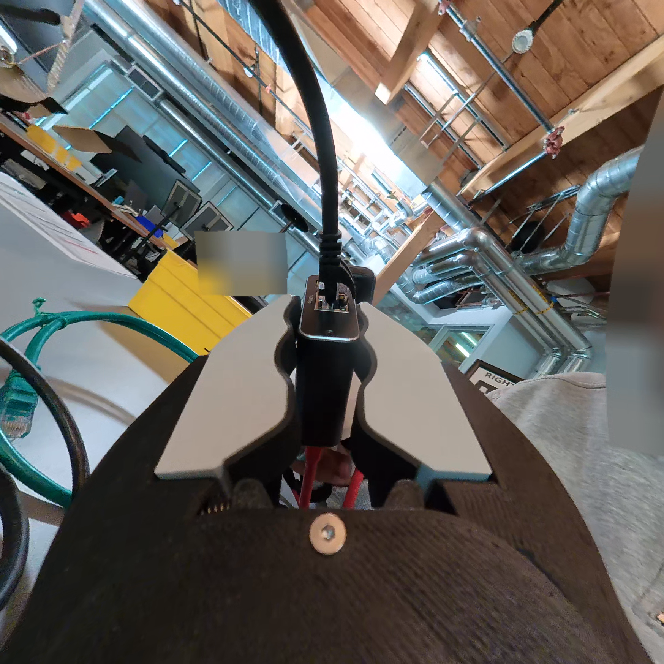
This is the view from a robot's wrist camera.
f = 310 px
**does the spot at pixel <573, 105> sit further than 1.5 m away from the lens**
yep

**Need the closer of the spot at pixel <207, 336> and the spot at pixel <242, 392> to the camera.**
spot at pixel <242, 392>

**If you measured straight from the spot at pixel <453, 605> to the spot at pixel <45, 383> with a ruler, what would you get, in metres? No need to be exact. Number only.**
0.17

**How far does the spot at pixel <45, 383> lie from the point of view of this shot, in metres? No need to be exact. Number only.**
0.14

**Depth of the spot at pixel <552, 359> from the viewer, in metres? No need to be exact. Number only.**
3.02

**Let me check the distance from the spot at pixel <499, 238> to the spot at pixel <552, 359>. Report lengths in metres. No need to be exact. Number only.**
1.35

